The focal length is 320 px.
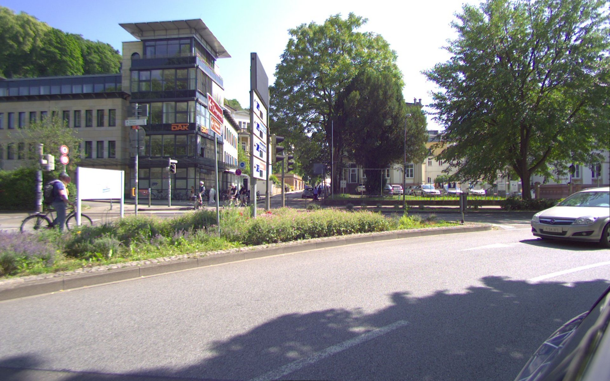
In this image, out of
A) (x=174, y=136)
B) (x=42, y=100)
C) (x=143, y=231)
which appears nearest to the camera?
(x=143, y=231)

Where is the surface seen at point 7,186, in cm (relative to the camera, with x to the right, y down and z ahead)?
(-1902, -2, 2046)

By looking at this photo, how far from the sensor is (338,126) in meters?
30.8

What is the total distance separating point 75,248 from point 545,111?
23637mm

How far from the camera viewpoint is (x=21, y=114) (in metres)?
35.9

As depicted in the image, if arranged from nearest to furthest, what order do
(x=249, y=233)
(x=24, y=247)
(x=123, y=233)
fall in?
(x=24, y=247)
(x=249, y=233)
(x=123, y=233)

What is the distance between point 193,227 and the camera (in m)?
9.44

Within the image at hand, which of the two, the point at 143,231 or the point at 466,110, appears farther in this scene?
the point at 466,110

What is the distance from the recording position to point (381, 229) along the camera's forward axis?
32.4ft

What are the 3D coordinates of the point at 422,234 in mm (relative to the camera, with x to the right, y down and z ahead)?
(3807, 1431, 9854)

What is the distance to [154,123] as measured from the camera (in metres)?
37.5

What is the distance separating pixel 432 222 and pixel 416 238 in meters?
2.89

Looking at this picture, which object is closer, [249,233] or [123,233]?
[249,233]

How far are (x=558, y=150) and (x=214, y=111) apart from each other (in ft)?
79.5

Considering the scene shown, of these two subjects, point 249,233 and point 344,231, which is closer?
point 249,233

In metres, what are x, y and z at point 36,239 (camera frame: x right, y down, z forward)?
(-5.30, 1.02, 6.32)

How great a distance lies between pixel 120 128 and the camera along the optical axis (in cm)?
3392

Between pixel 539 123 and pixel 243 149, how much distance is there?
166 feet

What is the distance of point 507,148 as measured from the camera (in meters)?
21.4

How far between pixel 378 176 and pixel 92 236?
1057 inches

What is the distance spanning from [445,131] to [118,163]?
32.3 meters

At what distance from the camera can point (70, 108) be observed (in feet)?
114

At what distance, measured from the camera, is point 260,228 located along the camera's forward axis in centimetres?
764
